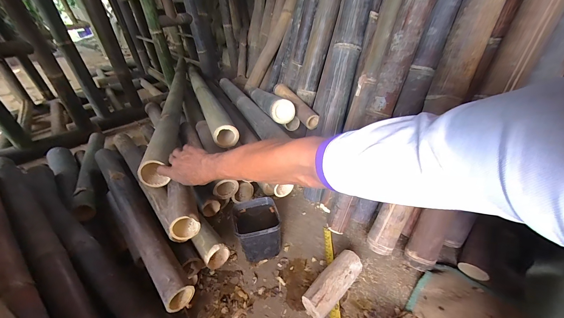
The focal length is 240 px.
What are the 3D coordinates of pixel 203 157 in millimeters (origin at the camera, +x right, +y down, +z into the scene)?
(-157, -3, 478)

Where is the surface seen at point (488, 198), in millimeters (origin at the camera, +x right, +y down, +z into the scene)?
(150, 29, 172)

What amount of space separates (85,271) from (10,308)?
0.366 feet

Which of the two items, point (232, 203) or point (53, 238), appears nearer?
point (53, 238)

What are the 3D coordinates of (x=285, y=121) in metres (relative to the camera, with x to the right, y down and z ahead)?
(0.011, -0.114, 0.726)

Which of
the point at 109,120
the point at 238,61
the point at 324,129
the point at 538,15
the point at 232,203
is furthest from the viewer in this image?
the point at 238,61

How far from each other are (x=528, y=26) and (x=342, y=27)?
0.338m

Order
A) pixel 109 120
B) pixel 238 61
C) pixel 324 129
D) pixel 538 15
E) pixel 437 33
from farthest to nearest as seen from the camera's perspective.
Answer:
pixel 238 61 → pixel 109 120 → pixel 324 129 → pixel 437 33 → pixel 538 15

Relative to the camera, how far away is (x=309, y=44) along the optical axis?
2.468ft

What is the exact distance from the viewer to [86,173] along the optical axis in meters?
0.770

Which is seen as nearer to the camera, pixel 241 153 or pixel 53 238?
pixel 241 153

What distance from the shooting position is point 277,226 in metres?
0.543

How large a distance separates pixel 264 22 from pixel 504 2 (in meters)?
1.327

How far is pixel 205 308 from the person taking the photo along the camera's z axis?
1.743ft

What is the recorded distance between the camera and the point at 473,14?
0.423m

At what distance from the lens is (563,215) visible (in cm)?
13.5

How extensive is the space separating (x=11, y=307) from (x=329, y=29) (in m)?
0.961

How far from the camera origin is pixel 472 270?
0.520 metres

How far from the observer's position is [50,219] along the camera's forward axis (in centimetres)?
56.4

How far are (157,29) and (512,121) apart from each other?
5.285ft

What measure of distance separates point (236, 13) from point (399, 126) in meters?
1.958

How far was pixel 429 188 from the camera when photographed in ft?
0.713
